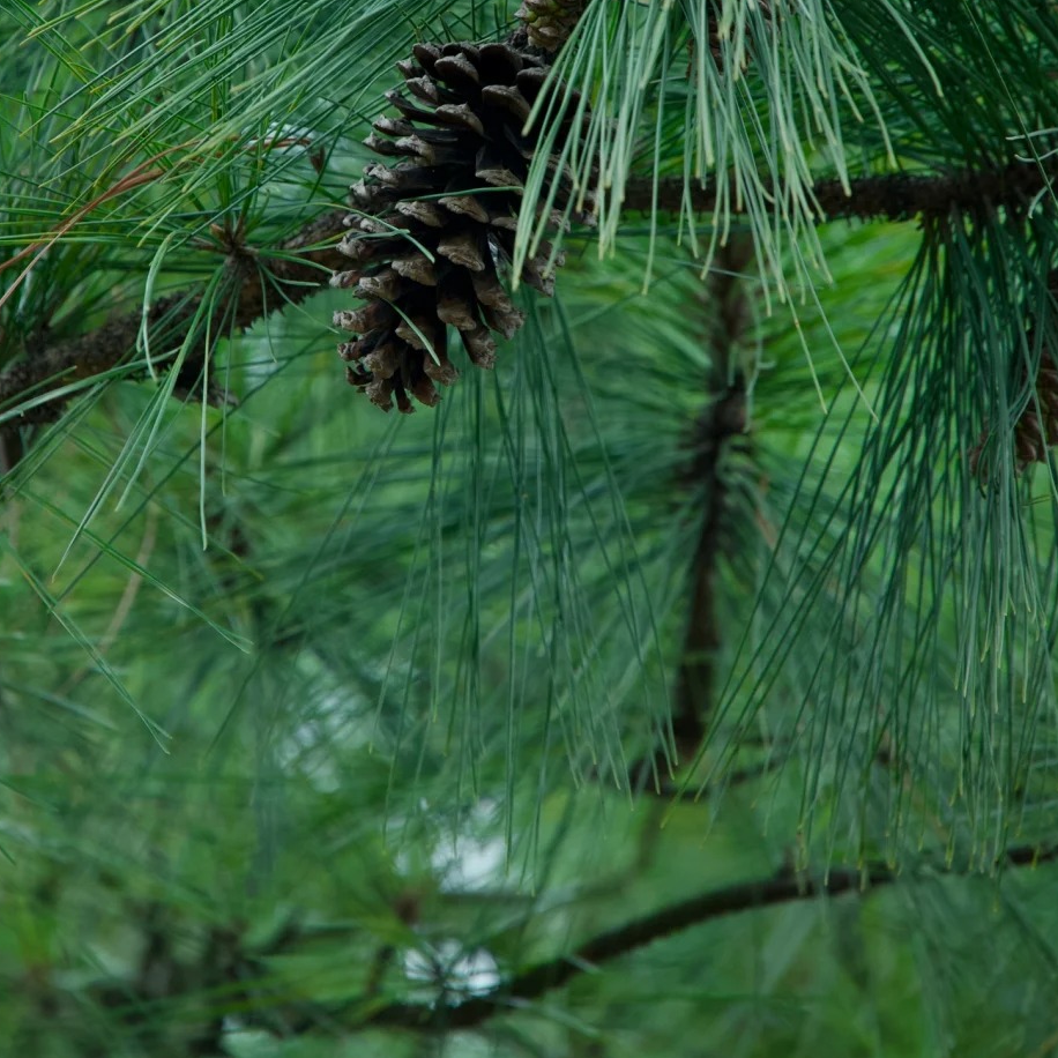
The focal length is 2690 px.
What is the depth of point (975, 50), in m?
0.789
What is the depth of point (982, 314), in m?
0.798
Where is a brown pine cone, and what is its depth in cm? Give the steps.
Location: (441, 221)
Endpoints: (389, 408), (486, 45)
Apparent span = √((486 − 389)² + (408 − 45)²) = 376 px
True span ≈ 10.2 cm
Distance = focal length × true span ÷ apparent span = 2690 × 10.2 ÷ 376 = 73.0 cm
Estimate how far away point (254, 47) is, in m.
0.730
